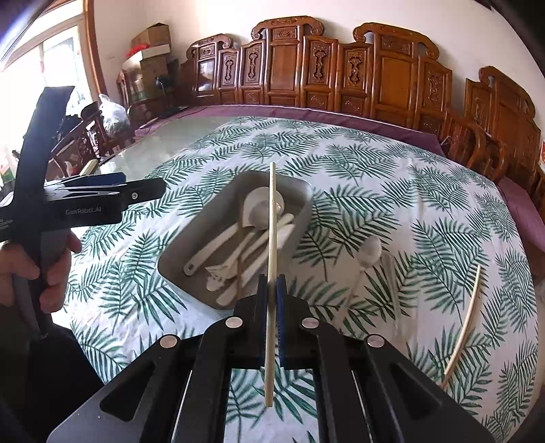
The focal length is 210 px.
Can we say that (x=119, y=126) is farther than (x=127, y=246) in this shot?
Yes

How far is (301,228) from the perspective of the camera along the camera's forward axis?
0.877 feet

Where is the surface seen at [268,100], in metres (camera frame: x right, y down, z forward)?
(-0.021, -0.884, 1.242)

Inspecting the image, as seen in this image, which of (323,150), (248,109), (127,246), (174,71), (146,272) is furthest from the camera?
(174,71)

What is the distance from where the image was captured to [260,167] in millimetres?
425

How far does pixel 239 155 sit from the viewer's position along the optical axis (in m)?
0.478

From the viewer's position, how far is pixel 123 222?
34.7 cm

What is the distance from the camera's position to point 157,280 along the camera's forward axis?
254mm

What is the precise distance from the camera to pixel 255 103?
1.292 m

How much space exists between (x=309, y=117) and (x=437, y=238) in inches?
37.48

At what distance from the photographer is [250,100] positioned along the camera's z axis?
129.7 centimetres

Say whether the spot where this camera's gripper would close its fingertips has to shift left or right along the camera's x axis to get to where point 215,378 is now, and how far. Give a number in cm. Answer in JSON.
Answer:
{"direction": "left", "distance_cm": 1.8}

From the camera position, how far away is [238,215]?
1.039 feet

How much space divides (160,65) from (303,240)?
211.7 centimetres

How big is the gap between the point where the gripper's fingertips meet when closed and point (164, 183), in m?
0.130

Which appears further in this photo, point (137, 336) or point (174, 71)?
point (174, 71)

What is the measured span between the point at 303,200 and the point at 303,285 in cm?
12.4

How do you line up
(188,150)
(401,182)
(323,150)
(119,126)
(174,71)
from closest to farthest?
1. (401,182)
2. (323,150)
3. (188,150)
4. (119,126)
5. (174,71)

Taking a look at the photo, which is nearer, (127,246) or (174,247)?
(174,247)

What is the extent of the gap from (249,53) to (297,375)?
1.691 metres

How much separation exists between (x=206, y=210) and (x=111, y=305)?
0.203 meters

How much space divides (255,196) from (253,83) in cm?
134.8

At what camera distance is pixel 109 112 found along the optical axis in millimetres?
1226

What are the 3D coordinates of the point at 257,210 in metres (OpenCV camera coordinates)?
(-0.020, -0.027, 0.294)

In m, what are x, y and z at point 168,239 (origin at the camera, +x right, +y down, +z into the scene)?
(-0.164, 0.014, 0.306)

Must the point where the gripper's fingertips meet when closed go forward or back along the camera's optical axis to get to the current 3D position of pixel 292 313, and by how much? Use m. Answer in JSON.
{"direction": "back", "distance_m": 0.041}

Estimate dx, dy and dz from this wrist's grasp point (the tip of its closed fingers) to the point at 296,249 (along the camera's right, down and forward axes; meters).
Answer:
(0.033, -0.011, 0.146)
